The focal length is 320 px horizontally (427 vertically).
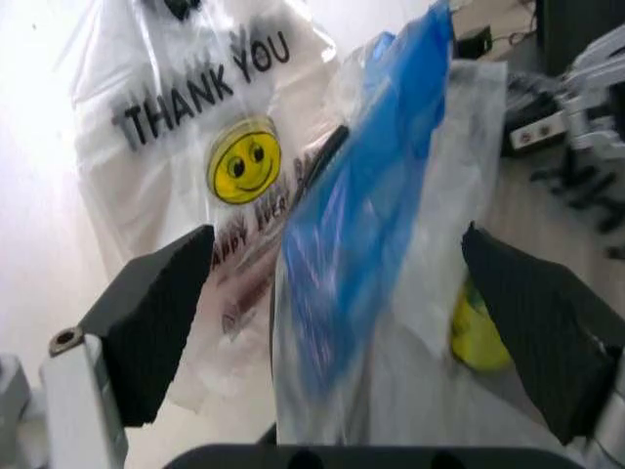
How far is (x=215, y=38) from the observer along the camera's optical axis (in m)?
0.381

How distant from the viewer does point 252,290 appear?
0.426 meters

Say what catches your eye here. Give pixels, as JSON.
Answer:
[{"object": "blue strip", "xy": [362, 205]}]

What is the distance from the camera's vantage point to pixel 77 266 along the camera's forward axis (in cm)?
36.2

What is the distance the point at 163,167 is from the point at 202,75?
9.5 cm

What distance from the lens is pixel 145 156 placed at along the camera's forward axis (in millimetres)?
337

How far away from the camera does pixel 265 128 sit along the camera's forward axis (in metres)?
0.424

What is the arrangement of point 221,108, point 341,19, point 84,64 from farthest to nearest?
point 341,19, point 221,108, point 84,64

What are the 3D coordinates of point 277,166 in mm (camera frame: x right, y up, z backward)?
(-45, 73, -436)

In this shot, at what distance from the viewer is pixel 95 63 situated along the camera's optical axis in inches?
11.97

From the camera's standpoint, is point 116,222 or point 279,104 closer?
point 116,222

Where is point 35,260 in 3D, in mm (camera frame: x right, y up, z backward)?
(-297, -18, -341)

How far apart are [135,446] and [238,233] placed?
0.844ft

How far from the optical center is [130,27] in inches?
12.87

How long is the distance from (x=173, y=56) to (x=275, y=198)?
176mm

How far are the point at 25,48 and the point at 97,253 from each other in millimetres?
169

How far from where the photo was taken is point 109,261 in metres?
0.313

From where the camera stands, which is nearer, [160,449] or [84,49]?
[84,49]
